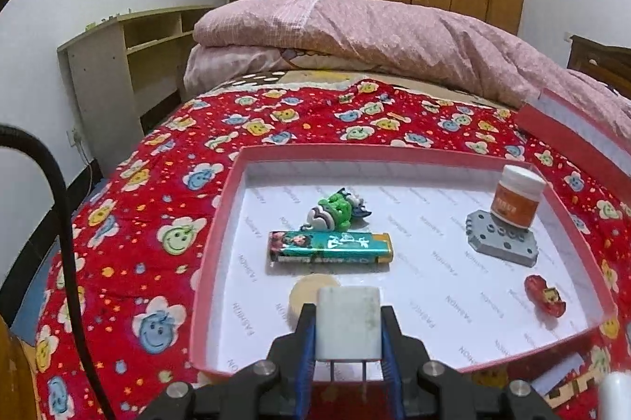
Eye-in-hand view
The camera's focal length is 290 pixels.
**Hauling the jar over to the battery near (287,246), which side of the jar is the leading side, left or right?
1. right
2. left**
2.

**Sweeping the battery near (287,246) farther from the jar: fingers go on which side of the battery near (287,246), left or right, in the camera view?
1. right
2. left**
1.

